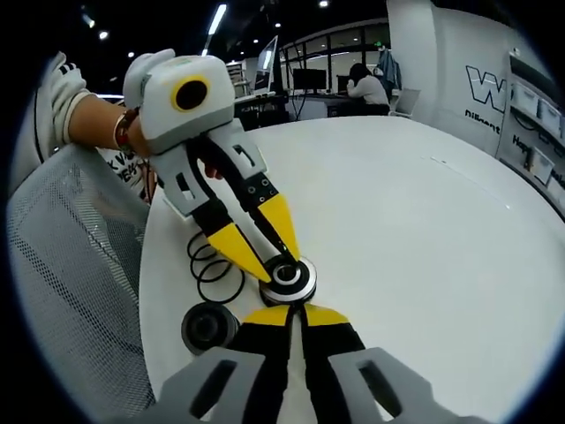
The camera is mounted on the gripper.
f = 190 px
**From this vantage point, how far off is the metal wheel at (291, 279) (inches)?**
4.8 inches

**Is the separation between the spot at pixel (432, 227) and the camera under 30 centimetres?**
yep

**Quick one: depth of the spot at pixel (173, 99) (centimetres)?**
8.5 centimetres

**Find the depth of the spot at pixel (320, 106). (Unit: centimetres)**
183.7 centimetres

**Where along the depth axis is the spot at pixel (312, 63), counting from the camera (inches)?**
128.6 inches

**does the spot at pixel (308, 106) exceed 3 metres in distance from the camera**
nope

